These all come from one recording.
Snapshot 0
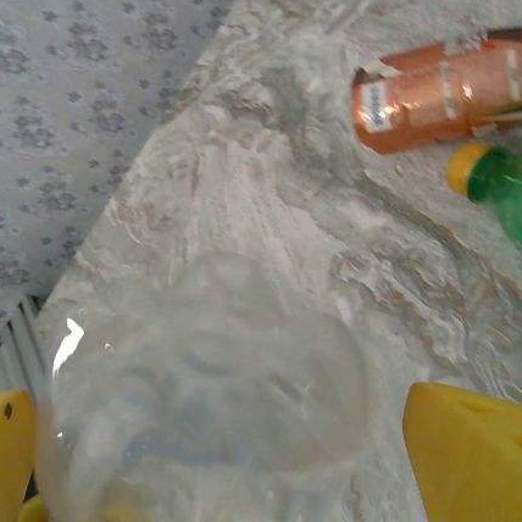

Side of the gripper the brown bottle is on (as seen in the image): right
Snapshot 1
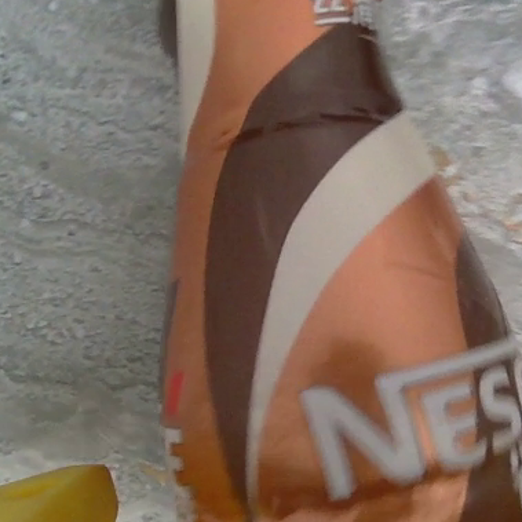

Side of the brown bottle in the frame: right.
